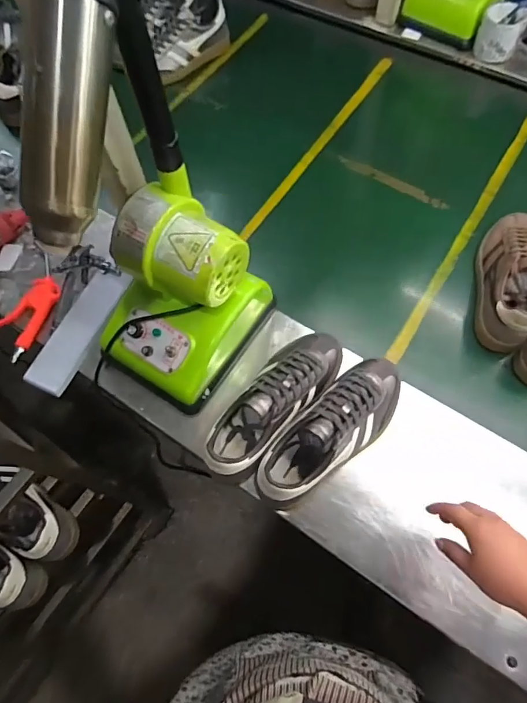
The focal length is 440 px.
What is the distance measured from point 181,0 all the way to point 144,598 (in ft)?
4.984

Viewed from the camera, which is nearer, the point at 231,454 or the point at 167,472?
the point at 231,454

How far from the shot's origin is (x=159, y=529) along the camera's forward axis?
1.222 m

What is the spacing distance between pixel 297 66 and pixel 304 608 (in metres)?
1.466

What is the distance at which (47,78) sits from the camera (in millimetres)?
333

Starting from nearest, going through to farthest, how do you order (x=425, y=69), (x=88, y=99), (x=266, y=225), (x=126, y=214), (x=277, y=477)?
(x=88, y=99) → (x=126, y=214) → (x=277, y=477) → (x=425, y=69) → (x=266, y=225)

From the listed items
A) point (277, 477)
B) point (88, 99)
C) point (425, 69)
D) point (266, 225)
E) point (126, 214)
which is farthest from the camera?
point (266, 225)

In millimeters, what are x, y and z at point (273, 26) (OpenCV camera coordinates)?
(26, -852, 1149)

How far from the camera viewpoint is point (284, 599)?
3.907 ft

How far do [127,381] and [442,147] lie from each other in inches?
39.56

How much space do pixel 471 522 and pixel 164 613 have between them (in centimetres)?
105.1

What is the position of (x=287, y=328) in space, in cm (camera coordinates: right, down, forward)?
(3.9, -3.8, 72.1)

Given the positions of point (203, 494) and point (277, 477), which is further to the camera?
point (203, 494)

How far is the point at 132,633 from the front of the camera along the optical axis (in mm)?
1172

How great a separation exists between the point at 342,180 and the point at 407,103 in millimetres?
272

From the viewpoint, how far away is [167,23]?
97.1cm

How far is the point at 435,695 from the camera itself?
38.07 inches

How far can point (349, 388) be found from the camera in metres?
0.591

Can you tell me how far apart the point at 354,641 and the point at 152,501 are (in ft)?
2.052

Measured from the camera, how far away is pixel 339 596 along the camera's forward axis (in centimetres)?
115.0

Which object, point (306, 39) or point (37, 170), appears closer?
point (37, 170)

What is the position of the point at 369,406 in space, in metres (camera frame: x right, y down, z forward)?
(0.143, 0.074, 0.593)

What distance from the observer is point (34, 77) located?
33.0 cm
